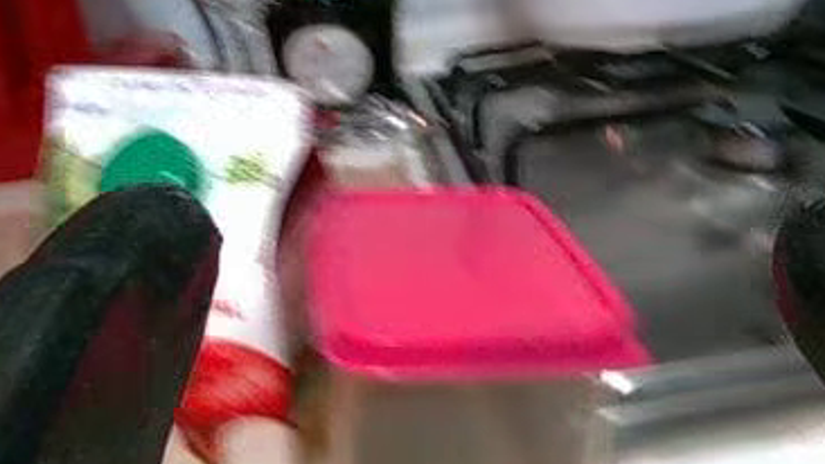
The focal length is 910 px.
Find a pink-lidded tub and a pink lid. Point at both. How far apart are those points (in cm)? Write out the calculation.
Pink-lidded tub: at (467, 325), depth ~ 18.9 cm
Pink lid: at (438, 284), depth ~ 20.7 cm
Difference in the image plane ~ 0.8 cm
Depth difference = 20.7 - 18.9 = 1.8 cm
Straight-line distance = sqrt(difference in the image plane**2 + depth difference**2) = sqrt(0.8**2 + 1.8**2) = 2.0 cm
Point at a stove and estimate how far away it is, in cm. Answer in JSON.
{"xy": [675, 156], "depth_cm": 42.6}
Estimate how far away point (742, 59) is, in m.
0.534
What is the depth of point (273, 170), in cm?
23.3
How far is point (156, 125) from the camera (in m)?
0.229
